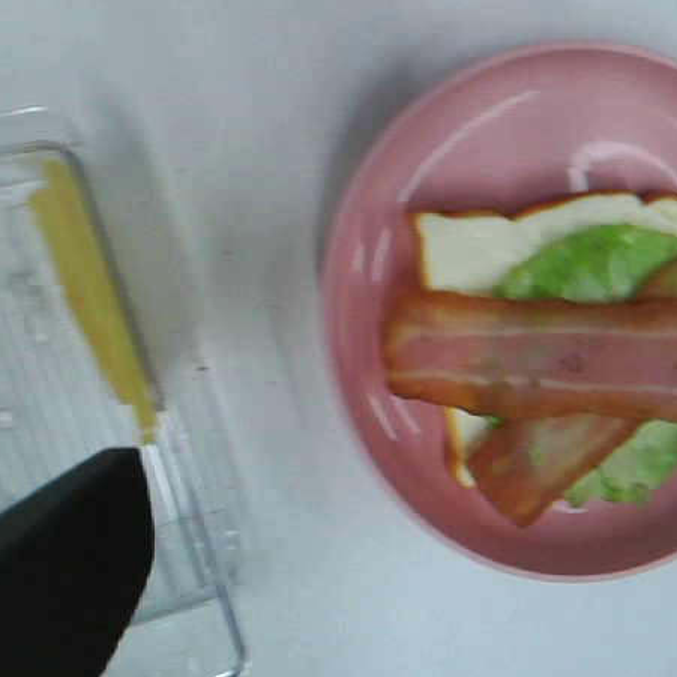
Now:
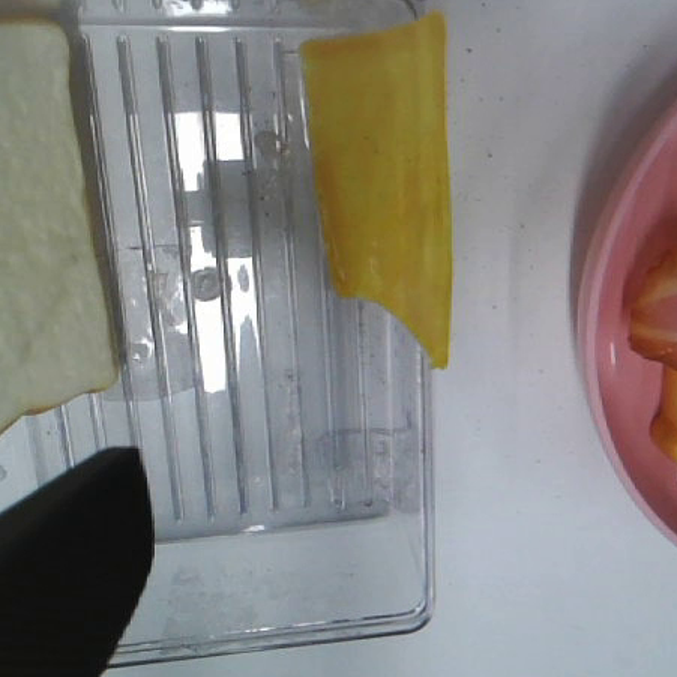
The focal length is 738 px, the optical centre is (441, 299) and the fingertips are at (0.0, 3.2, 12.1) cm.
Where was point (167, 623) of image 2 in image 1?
out of view
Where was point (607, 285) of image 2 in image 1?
[355, 342]
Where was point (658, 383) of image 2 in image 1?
[437, 418]
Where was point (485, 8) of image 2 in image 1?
[183, 133]
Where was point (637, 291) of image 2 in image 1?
[383, 343]
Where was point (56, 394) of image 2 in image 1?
out of view
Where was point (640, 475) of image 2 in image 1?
[436, 507]
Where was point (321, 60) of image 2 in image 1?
[46, 206]
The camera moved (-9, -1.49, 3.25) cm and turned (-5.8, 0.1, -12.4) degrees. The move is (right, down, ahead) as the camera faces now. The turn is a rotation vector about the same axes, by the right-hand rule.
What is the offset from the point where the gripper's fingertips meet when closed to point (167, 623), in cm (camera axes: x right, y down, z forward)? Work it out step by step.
In image 1: out of view, so can't triangulate
Depth ≈ 22.6 cm
Right of the camera ≈ -8.3 cm
Down from the camera ≈ 9.8 cm
Offset = (right, down, depth) − fingertips = (-8.3, 9.8, 22.6) − (0.0, 3.2, 12.1) = (-8.3, 6.6, 10.5) cm
If I closed now, would that point be between the fingertips? no
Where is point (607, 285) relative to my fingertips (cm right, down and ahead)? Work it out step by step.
In image 1: (355, 342)
Lens distortion: small
With the camera's turn undone = (355, 342) rotated by (5.8, -0.1, 12.4) degrees = (354, 248)
Shift in x = 354 − 607 = -253 px
Pixels from centre = 354 − 441 = -87 px
Depth = (focal length × move right − pixels from centre × move ahead) ÷ shift = (738 × (-9) − (-87) × 3.25) ÷ (-253) = (-6642 − (-282.75)) ÷ (-253) = -6359.25 ÷ (-253) = 25.1 cm
Right of the camera = (x − centre x) × depth ÷ focal length = (607 − 441) × 25.1 ÷ 738 = 5.6 cm
Down from the camera = (y − centre y) × depth ÷ focal length = (285 − 299) × 25.1 ÷ 738 = -0.5 cm
Offset = (right, down, depth) − fingertips = (5.6, -0.5, 25.1) − (0.0, 3.2, 12.1) = (5.6, -3.7, 13.0) cm
If I closed now, would that point be between the fingertips? no
